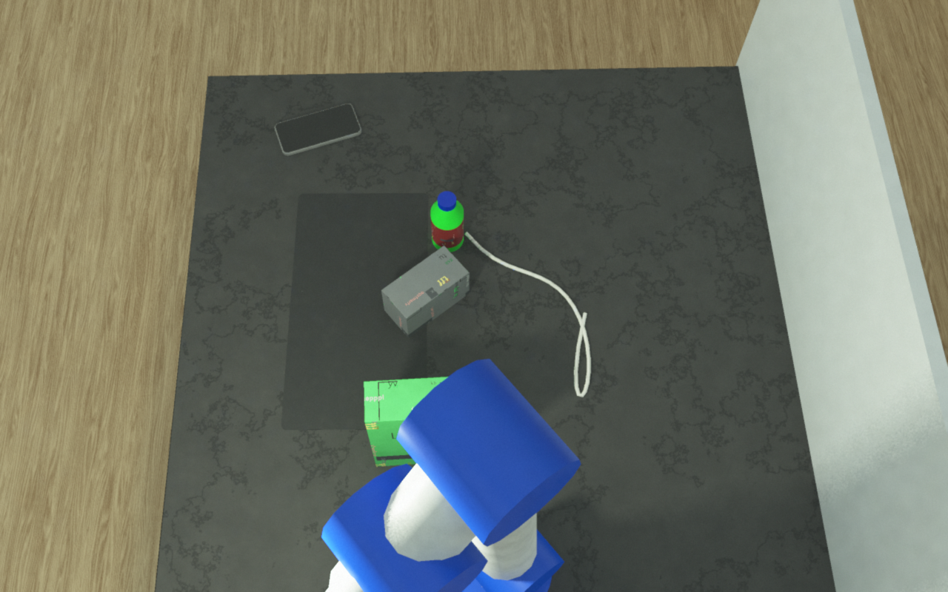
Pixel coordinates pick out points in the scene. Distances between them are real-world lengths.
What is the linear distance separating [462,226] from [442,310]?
0.469 feet

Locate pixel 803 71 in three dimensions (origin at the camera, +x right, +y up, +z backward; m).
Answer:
(0.505, 0.344, -1.548)

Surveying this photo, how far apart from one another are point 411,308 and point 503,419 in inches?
30.81

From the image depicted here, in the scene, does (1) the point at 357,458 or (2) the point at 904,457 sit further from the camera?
(1) the point at 357,458

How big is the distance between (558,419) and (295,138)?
68.8 centimetres

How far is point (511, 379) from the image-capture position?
1608mm

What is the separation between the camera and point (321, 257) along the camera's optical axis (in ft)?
5.582

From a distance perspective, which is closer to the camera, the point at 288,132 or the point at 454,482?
the point at 454,482

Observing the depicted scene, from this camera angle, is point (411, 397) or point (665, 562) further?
point (665, 562)

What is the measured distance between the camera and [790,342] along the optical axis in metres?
1.638

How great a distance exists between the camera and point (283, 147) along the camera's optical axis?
1.789 metres

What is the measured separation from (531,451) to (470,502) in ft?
0.208

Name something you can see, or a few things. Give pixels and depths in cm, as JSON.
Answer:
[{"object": "phone", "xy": [318, 129], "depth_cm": 180.7}, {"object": "bottle", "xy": [447, 222], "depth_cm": 162.6}]

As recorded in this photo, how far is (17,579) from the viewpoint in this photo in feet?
6.967

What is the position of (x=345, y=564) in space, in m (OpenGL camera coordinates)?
(-0.117, -0.244, -0.920)

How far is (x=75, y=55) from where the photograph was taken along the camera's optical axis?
273.4 centimetres

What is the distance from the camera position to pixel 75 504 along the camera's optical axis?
2.195 m

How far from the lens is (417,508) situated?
2.813ft
